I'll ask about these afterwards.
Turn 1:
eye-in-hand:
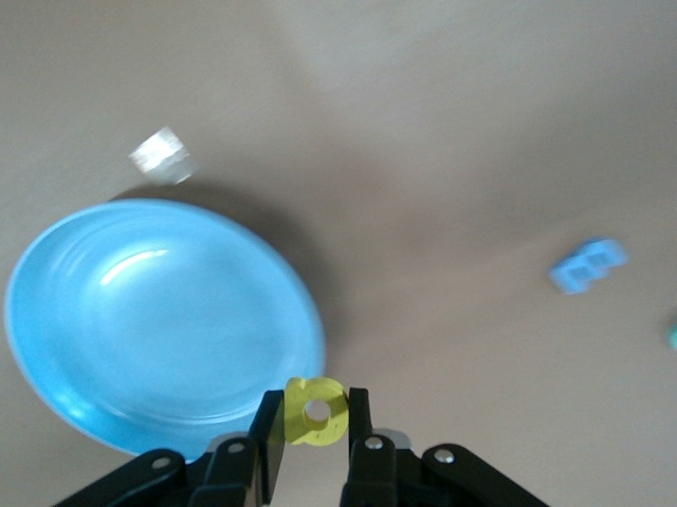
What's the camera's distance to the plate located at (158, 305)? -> Its depth is about 28 centimetres.
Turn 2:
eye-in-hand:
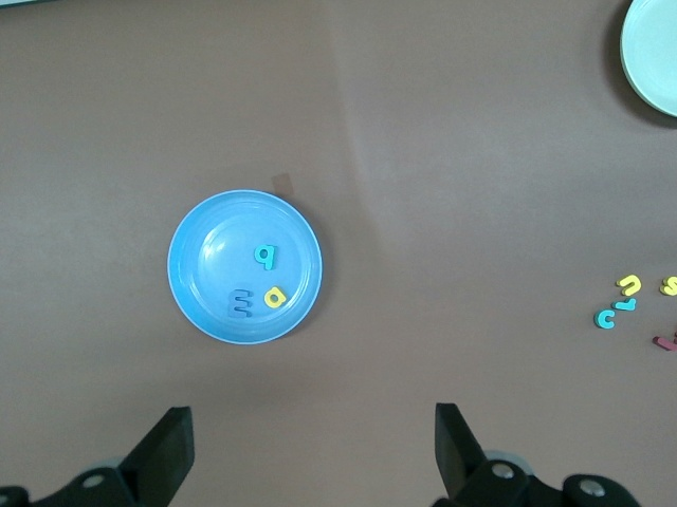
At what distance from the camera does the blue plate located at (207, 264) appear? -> Estimated at 54 centimetres.
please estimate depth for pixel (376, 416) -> Close to 55 centimetres.
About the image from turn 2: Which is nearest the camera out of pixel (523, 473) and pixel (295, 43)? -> pixel (523, 473)
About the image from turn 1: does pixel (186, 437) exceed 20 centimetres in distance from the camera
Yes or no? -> yes
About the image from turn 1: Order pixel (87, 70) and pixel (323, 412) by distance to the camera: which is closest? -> Pixel (323, 412).
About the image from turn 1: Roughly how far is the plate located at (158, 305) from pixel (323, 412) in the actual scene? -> Somewhere around 16 centimetres.
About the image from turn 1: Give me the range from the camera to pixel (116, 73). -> Its depth is about 23 centimetres.
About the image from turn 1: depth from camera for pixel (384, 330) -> 29 centimetres, roughly.
